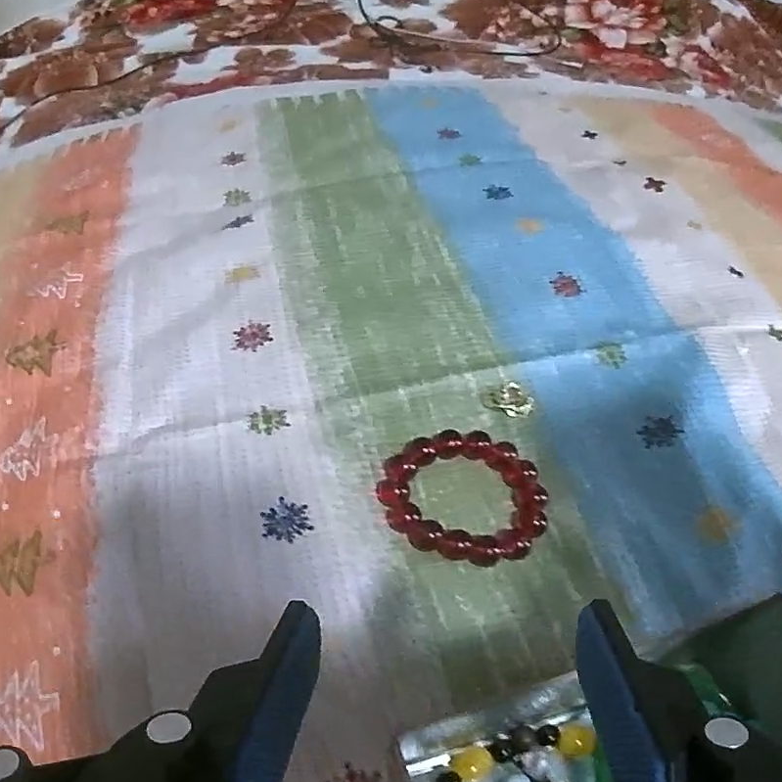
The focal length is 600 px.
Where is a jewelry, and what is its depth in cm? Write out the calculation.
Location: (482, 549)
Opposite edges: (383, 467), (547, 523)
Apparent span = √((547 − 383)² + (523 − 467)²) = 173 px
True span ≈ 7.8 cm
Depth = focal length × true span / apparent span = 600 × 7.8 / 173 = 27.1 cm
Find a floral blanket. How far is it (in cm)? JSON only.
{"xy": [90, 333], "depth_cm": 30.3}
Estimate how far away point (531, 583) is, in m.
0.249
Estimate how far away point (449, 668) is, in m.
0.224
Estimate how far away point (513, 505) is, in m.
0.269
